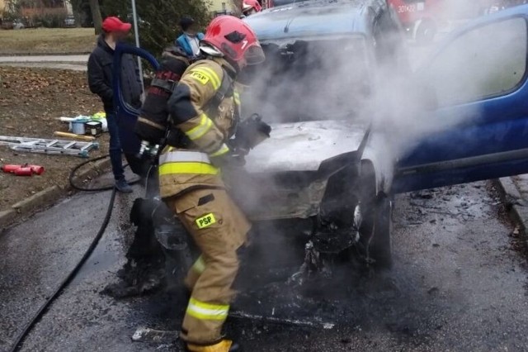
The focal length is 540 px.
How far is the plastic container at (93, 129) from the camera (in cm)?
868.8
